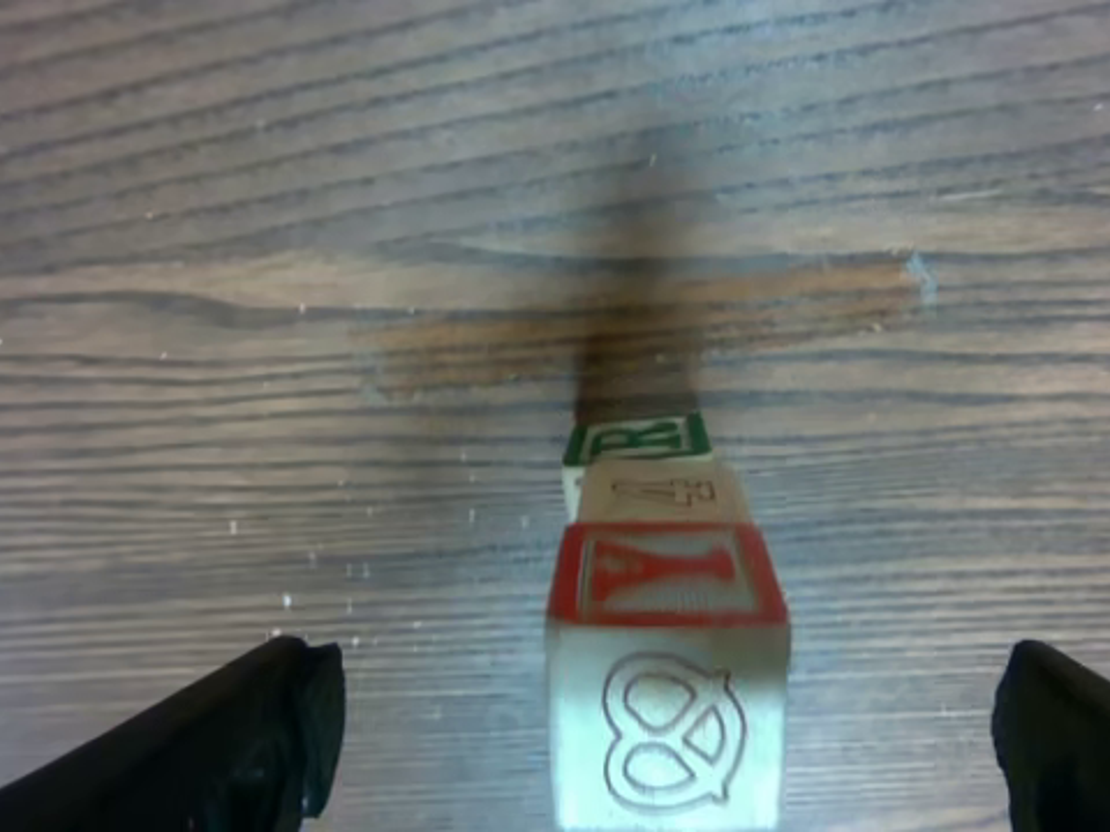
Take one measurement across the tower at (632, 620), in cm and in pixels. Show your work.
True size ≈ 3.0 cm
Edge pixels: (546, 620), (789, 620)
Size in pixels = 789 − 546 = 243 px
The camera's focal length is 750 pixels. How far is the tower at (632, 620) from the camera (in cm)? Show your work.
Distance from the camera = focal length × true size / size in pixels = 750 × 3.0 / 243 = 9.3 cm
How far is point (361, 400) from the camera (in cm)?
17.4
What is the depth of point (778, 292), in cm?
16.7
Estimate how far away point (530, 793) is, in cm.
20.6
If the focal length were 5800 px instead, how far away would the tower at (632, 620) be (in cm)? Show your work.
Distance from the camera = focal length × true size / size in pixels = 5800 × 3.0 / 243 = 71.6 cm
